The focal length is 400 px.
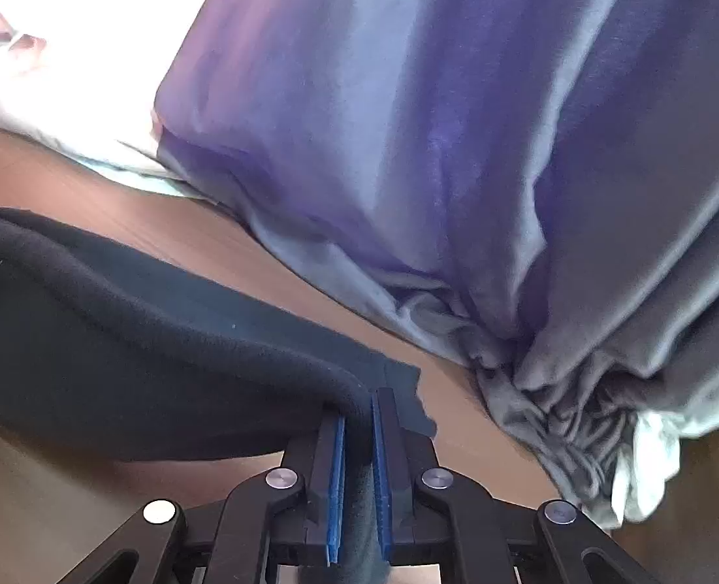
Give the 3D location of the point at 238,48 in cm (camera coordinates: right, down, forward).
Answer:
(-11.3, -22.5, 31.4)

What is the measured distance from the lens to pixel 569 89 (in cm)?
24.6

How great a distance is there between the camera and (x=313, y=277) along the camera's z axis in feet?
1.51

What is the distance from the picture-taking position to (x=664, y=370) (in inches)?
11.91

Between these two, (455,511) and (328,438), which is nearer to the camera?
(455,511)

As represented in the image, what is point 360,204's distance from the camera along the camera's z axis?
0.40 metres

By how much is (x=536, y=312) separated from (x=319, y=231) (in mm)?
259

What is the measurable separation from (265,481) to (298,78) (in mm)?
307

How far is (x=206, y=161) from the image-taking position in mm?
431

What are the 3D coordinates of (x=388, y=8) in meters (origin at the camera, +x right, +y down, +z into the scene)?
(0.023, -0.217, 0.253)

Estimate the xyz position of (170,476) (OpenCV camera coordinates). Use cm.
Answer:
(-14.0, 13.7, 25.3)

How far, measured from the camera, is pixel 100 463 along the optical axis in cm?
23.0

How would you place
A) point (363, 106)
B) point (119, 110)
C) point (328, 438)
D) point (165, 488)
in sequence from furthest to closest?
1. point (119, 110)
2. point (363, 106)
3. point (165, 488)
4. point (328, 438)

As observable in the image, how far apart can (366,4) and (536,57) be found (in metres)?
0.14

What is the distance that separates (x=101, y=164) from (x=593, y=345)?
580 millimetres

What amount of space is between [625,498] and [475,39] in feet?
1.82

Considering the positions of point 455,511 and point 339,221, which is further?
point 339,221

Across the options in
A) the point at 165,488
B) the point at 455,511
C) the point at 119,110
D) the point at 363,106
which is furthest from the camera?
the point at 119,110

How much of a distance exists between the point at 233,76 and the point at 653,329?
44.5cm

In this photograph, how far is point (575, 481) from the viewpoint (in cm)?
42.7

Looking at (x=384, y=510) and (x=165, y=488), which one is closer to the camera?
(x=384, y=510)

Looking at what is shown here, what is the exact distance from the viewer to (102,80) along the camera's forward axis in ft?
1.23

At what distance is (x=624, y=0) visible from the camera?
0.666 feet
